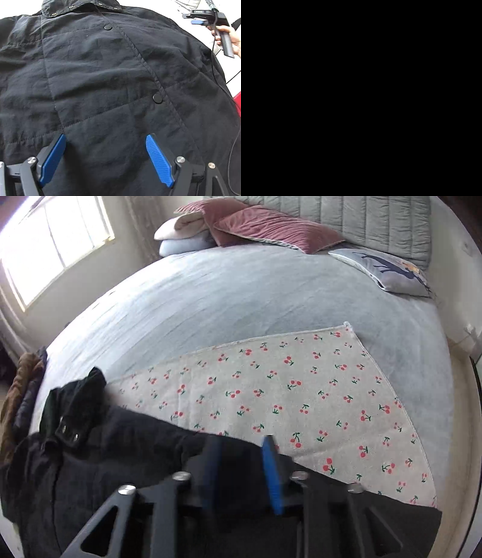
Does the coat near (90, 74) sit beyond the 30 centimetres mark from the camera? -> nope
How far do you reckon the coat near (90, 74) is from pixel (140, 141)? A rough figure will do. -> ~11 centimetres
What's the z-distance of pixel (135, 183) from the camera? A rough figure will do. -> ~11 centimetres
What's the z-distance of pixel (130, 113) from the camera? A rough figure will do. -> ~15 centimetres
